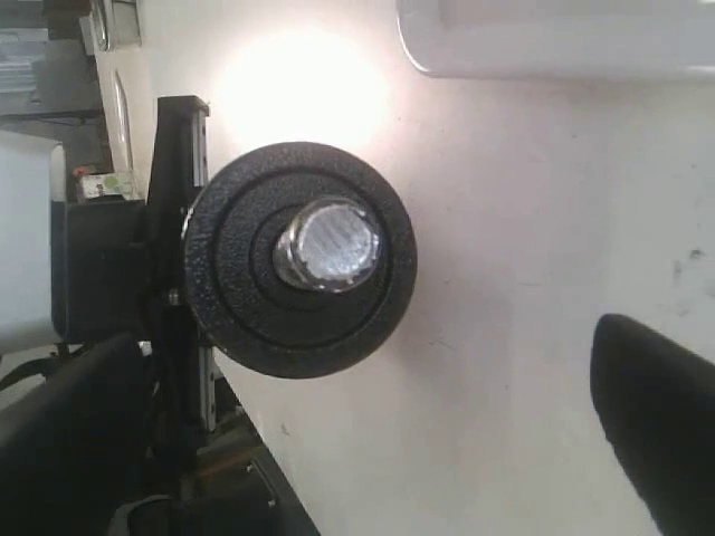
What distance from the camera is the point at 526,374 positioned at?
0.239 metres

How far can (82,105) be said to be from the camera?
9.560 feet

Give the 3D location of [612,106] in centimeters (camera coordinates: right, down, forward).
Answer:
(8.7, -4.7, 18.8)

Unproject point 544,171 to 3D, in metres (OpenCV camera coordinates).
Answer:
(0.074, -0.029, 0.216)

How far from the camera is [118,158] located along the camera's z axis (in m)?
1.748

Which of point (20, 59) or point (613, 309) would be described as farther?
point (20, 59)

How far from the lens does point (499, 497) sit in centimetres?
26.6

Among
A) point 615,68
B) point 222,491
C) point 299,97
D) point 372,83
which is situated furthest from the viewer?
point 222,491

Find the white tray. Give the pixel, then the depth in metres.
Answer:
[559,50], 0.200 metres

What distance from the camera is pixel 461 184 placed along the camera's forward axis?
26.2cm

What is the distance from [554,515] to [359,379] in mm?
181

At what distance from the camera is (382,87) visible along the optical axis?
1.026 ft

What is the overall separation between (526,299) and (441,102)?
0.338ft

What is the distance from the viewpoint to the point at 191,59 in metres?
0.724

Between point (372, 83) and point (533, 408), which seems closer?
point (533, 408)

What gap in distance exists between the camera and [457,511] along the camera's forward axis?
0.301m

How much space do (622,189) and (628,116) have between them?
0.079 ft

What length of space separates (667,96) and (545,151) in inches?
1.98
